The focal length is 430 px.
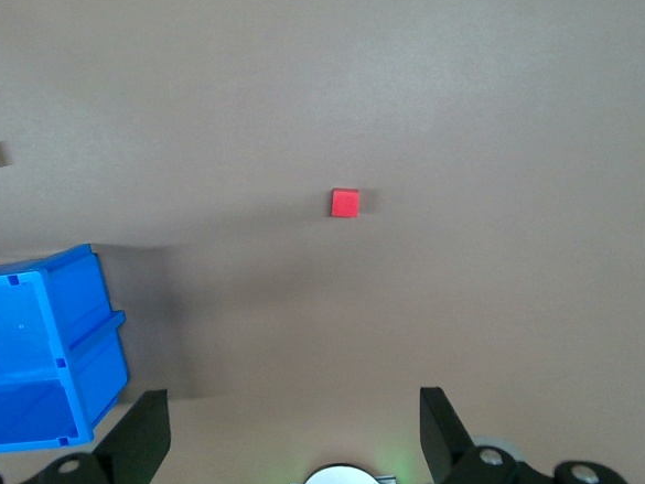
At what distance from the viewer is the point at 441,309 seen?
2.145ft

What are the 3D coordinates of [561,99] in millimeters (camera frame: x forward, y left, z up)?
(572, -324, 193)

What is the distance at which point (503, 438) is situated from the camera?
0.703m

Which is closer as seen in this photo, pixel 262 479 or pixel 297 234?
pixel 297 234

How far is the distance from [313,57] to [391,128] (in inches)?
5.65

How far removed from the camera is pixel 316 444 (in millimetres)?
724

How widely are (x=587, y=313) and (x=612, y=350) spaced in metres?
0.076

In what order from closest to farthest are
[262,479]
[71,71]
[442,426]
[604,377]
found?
[442,426] < [71,71] < [604,377] < [262,479]

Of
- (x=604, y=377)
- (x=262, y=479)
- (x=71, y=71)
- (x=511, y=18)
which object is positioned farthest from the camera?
(x=262, y=479)

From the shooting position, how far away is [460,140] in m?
0.593

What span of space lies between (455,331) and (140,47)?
0.619 metres

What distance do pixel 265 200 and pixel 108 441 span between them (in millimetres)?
526

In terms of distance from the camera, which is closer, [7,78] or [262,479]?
[7,78]

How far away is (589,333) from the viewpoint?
0.650 meters

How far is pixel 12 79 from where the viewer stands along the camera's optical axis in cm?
60.6

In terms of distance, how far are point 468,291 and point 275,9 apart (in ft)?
1.592

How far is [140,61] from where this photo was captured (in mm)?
591

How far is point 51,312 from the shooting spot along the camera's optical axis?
1.713ft

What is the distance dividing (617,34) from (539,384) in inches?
20.24

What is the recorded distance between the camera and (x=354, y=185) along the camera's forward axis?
616 mm

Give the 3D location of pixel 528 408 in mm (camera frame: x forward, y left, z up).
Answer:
(687, -334, -270)

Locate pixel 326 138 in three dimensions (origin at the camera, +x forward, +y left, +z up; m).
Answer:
(0.602, -0.006, 0.146)

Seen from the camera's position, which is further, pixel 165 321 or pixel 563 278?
pixel 165 321
